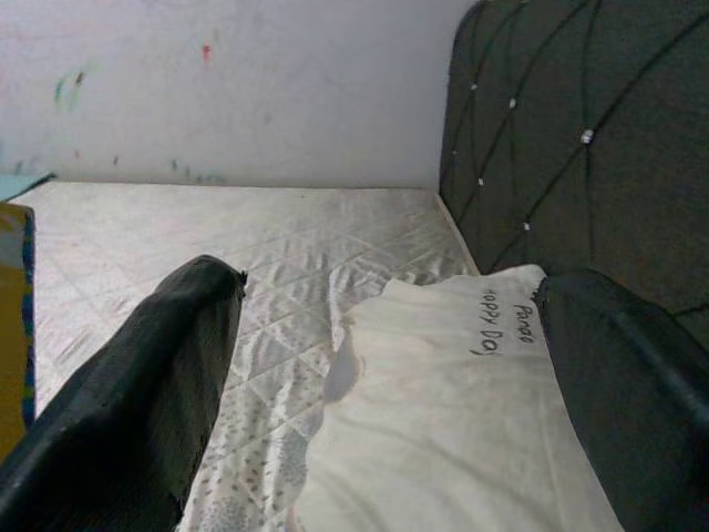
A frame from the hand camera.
[request] Which has the larger distance to the camera, the surface at (115, 227) or the surface at (327, 278)? Format: JSON
[reply] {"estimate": "surface at (115, 227)"}
[request] What's the depth of the surface at (473, 473) in this frame (millimeters)? Format: JSON
[reply] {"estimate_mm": 358}
[request] So is the surface at (627, 329) further from the camera than 100 millimeters, would you say? Format: JSON
[reply] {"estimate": false}
[request] Between the surface at (589, 279) and the surface at (516, 75), which is at greater depth? Format: JSON
[reply] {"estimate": "surface at (516, 75)"}
[request] Report the depth value at the surface at (281, 473). In millimeters, please. Format: JSON
[reply] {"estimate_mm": 552}
